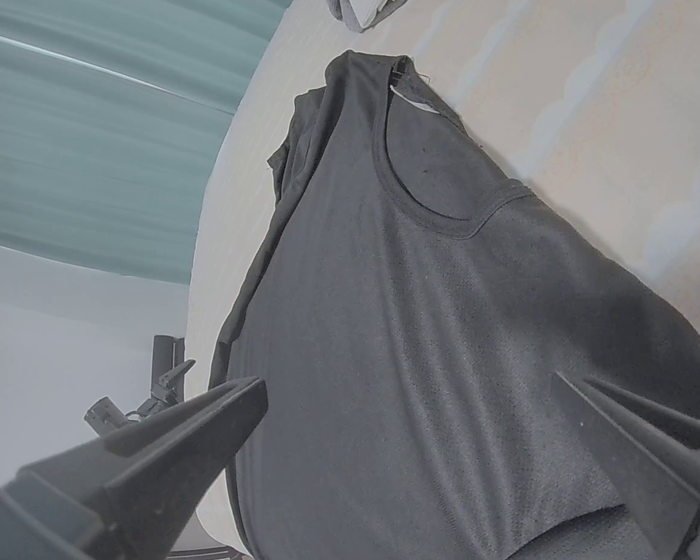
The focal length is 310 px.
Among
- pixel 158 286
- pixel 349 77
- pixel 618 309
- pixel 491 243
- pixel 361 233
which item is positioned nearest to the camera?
pixel 618 309

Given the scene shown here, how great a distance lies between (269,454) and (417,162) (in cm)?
33.9

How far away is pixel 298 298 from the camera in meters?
0.317

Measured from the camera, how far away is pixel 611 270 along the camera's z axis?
0.092 m

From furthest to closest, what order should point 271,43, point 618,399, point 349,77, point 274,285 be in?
1. point 271,43
2. point 274,285
3. point 349,77
4. point 618,399

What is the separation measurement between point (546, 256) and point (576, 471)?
0.284ft

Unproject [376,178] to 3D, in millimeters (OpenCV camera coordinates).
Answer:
(19, -75, 225)

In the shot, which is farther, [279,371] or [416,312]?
[279,371]

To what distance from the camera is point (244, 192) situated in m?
0.634

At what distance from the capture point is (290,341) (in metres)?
0.321

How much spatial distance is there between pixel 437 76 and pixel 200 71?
1579 mm

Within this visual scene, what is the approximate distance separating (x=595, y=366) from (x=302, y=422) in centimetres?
24.8

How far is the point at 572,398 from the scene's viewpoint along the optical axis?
0.073 meters

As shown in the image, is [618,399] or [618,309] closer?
[618,399]

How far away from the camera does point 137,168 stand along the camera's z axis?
1.621m

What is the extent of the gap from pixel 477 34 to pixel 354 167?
0.467ft

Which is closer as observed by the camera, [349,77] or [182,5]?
[349,77]

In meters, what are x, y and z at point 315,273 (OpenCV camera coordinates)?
(-0.031, -0.005, 0.291)

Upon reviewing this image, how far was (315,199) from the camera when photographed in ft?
1.032

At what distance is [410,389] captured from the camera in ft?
0.580

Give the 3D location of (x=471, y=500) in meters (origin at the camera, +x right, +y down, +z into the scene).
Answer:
(0.054, 0.109, 0.132)

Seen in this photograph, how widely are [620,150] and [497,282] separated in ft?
0.260

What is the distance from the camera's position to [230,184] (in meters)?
0.831
